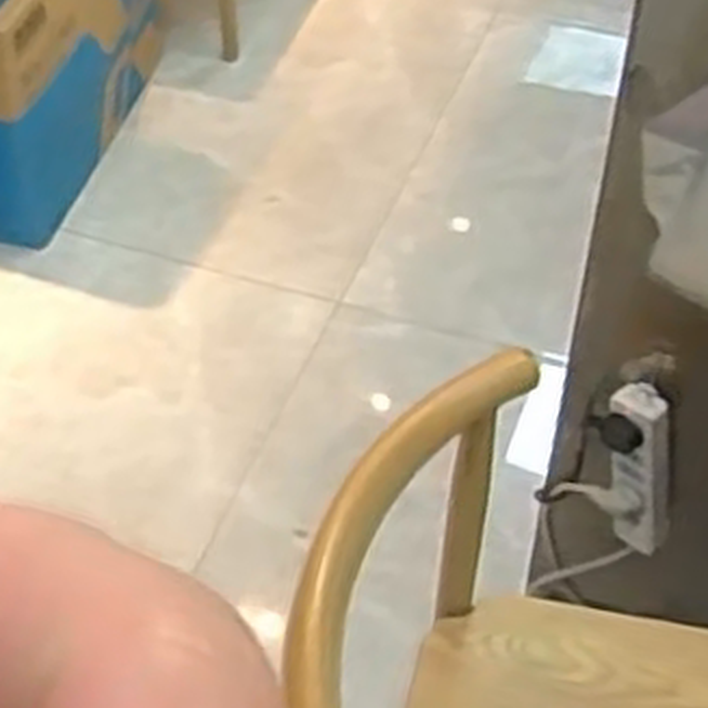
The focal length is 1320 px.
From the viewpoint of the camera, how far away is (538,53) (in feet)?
7.58

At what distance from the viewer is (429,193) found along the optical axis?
2107mm

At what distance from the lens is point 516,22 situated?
236.6 centimetres

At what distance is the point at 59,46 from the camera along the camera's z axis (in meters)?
1.78

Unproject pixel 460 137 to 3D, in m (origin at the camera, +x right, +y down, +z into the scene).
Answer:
(0.174, -0.359, 2.211)

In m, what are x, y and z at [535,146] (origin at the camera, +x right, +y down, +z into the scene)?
(0.291, -0.335, 2.155)

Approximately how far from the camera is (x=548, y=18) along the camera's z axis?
2347mm

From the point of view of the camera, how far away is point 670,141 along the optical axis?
1018 millimetres

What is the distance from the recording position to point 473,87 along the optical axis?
226.4 cm

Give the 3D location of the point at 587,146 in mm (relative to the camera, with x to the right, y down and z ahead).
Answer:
(370, -330, 2131)

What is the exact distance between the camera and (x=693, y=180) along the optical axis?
102.3 cm

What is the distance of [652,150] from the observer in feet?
3.38
